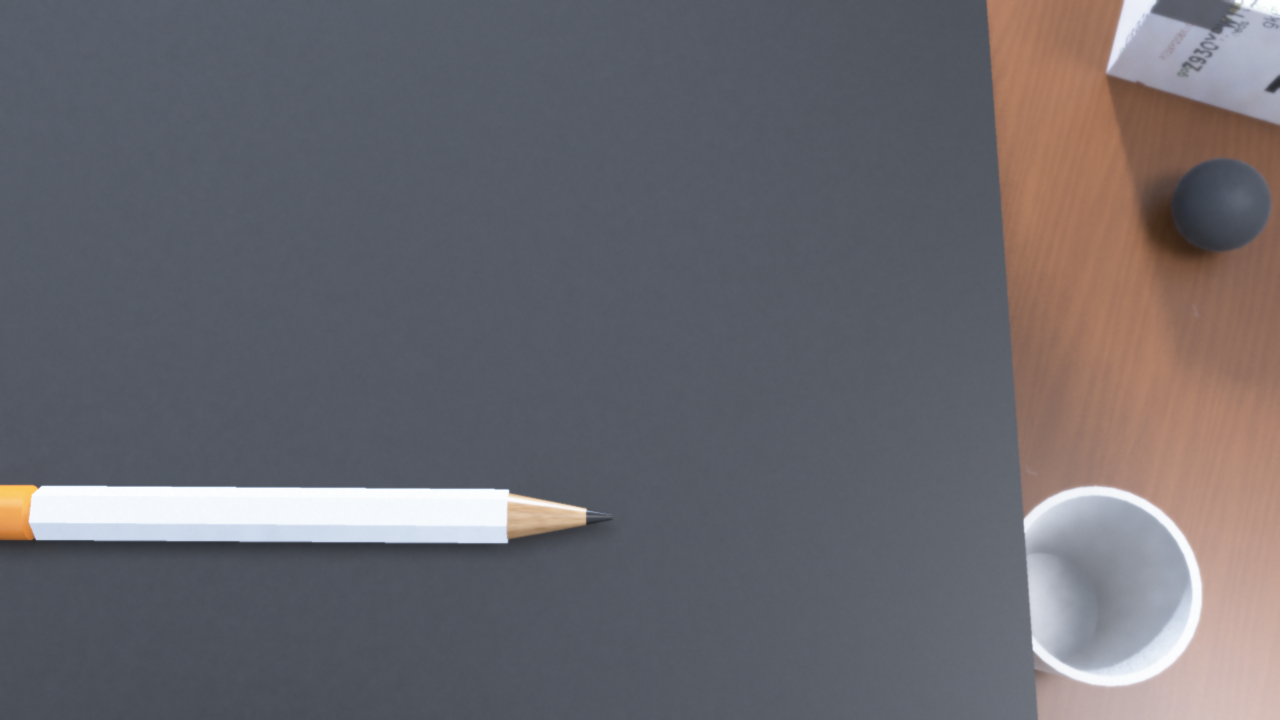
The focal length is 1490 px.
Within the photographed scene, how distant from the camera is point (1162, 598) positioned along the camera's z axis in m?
0.56

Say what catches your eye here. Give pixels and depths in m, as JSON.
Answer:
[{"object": "ball", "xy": [1221, 204], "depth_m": 0.618}]

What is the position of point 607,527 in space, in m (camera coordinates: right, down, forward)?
(-0.005, 0.024, 0.218)

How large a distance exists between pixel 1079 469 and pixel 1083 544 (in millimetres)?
44

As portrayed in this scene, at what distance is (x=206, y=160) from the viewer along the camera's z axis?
232 mm

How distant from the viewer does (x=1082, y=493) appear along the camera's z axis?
543 millimetres

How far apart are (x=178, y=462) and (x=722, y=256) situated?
0.284ft

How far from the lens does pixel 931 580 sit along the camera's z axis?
0.22m

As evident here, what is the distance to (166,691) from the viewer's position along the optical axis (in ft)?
0.69

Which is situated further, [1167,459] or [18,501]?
[1167,459]

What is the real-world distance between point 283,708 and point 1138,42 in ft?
1.77

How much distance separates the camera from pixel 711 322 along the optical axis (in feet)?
0.74

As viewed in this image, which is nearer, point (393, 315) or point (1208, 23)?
point (393, 315)

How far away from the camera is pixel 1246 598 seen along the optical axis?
2.008 feet

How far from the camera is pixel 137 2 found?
0.24m

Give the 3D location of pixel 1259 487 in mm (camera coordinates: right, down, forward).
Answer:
(259, 53, 625)

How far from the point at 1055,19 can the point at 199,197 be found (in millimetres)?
535

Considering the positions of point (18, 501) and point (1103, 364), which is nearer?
point (18, 501)
